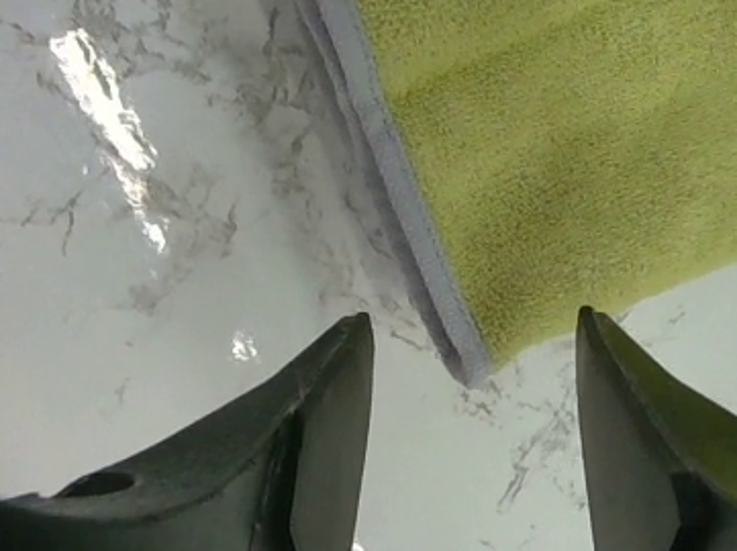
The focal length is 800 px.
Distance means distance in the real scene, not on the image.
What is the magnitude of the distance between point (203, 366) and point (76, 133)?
0.071 meters

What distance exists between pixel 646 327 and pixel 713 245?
0.048 metres

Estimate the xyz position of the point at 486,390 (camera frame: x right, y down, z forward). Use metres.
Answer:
(0.037, 0.036, 0.250)

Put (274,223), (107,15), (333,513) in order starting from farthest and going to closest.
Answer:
(274,223) > (107,15) > (333,513)

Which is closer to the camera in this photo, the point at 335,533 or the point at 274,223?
the point at 335,533

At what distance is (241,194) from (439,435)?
0.098 metres

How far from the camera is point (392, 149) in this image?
0.635 feet

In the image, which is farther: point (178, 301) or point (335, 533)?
point (178, 301)

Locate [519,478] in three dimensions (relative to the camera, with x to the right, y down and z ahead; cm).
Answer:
(5.0, 6.7, 26.5)

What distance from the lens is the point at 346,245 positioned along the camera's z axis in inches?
8.84

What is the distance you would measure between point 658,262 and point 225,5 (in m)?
0.129

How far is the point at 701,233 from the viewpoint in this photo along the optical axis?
0.684 ft

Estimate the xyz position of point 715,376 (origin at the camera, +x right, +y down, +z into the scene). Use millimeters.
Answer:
(119, 35, 263)

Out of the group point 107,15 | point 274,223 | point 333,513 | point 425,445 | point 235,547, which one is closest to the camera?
point 235,547

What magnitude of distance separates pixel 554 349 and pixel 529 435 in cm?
3.1

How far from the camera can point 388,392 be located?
245mm

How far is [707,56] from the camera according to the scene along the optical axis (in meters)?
0.198

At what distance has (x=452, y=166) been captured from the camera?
0.646 feet

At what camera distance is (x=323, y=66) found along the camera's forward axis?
0.674 ft

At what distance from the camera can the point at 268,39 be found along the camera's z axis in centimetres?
20.1

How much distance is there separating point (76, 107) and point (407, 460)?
13.9cm

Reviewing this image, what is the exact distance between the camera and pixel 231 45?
20.0 centimetres

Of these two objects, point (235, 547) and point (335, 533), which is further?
point (335, 533)
